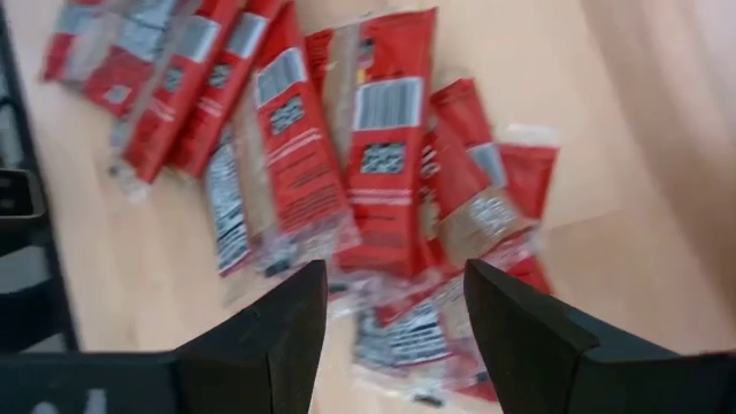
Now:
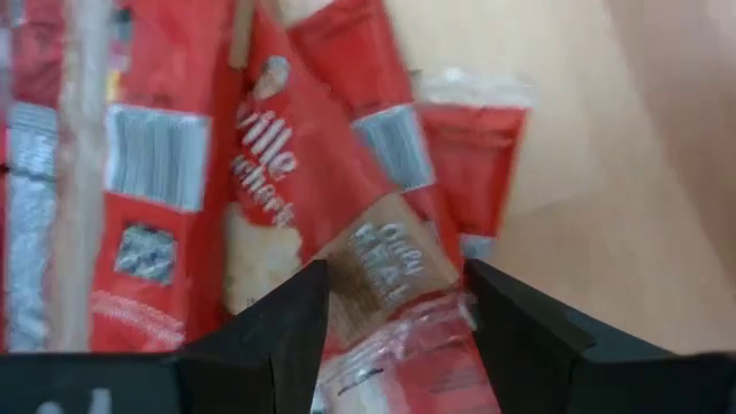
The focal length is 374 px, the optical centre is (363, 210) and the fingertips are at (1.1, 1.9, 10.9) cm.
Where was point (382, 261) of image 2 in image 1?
[489, 217]
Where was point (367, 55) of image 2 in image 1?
[470, 115]
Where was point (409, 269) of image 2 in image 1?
[506, 219]
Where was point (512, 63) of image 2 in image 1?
[549, 122]
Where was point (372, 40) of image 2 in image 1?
[473, 108]
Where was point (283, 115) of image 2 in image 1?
[431, 144]
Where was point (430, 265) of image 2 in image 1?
[517, 217]
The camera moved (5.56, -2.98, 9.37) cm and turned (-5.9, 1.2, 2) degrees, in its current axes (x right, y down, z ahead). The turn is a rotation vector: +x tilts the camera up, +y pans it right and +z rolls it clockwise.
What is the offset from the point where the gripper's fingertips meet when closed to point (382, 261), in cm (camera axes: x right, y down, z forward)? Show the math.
Match in image 1: (489, 217)
Lens distortion: small
Corrected for the turn = (489, 217) rotated by (5.9, -1.2, -2) degrees = (480, 174)
Disparity in x = 480 - 382 = 98 px
Pixels from centre = 480 - 363 = 117 px
Depth = (focal length * move right - pixels from centre * move ahead) / disparity = (374 * 5.56 - 117 * 9.37) / 98 = (2079.44 - 1096.29) / 98 = 983.15 / 98 = 10.0 cm
Right of the camera = (x - centre x) * depth / focal length = (382 - 363) * 10.0 / 374 = 0.5 cm
Down from the camera = (y - centre y) * depth / focal length = (261 - 210) * 10.0 / 374 = 1.4 cm
Offset = (right, down, depth) - fingertips = (0.5, 1.4, 10.0) - (1.1, 1.9, 10.9) = (-0.6, -0.5, -0.9) cm
Between the fingers? yes
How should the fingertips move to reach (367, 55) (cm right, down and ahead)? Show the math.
Match in image 1: (470, 115)
Lens distortion: small
Corrected for the turn = (470, 115) rotated by (5.9, -1.2, -2) degrees = (461, 70)
Disparity in x = 461 - 367 = 94 px
Pixels from centre = 461 - 363 = 98 px
Depth = (focal length * move right - pixels from centre * move ahead) / disparity = (374 * 5.56 - 98 * 9.37) / 94 = (2079.44 - 918.26) / 94 = 1161.18 / 94 = 12.4 cm
Right of the camera = (x - centre x) * depth / focal length = (367 - 363) * 12.4 / 374 = 0.1 cm
Down from the camera = (y - centre y) * depth / focal length = (55 - 210) * 12.4 / 374 = -5.1 cm
Offset = (right, down, depth) - fingertips = (0.1, -5.1, 12.4) - (1.1, 1.9, 10.9) = (-1.0, -7.0, 1.5) cm
Between the fingers? no
